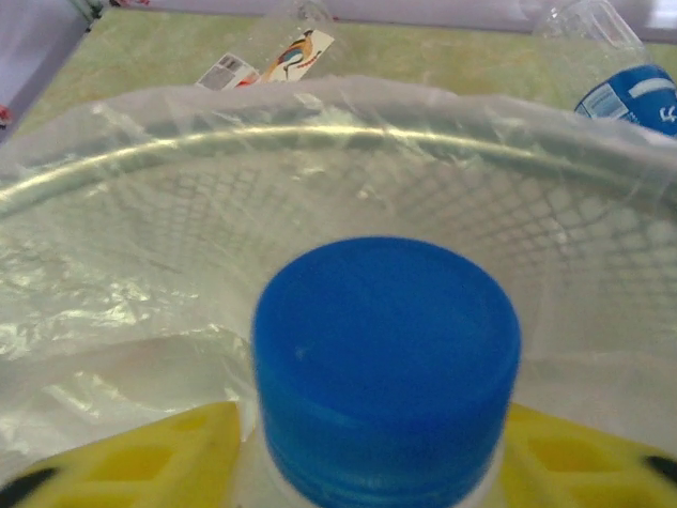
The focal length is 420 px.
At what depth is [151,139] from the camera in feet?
0.240

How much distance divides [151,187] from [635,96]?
345mm

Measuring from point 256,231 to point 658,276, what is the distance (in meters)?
0.075

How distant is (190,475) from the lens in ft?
0.209

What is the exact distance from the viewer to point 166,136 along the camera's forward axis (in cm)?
7.2

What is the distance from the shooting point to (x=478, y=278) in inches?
2.46

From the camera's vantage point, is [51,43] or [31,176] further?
[51,43]

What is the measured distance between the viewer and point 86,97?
0.559 metres

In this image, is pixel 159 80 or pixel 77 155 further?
pixel 159 80

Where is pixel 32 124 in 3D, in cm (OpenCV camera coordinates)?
(-41.8, -17.7, 56.5)

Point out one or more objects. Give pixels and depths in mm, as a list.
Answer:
- blue-capped bottle (386, 367): 55 mm
- blue-label bottle (637, 94): 295 mm

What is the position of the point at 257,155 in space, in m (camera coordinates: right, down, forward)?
(-0.014, -0.017, 0.073)

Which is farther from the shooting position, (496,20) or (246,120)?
(496,20)

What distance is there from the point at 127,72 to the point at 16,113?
230mm

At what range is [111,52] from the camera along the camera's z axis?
1.930ft

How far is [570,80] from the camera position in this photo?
13.62 inches

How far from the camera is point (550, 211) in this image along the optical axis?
0.069 metres

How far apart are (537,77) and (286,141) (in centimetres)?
41.0
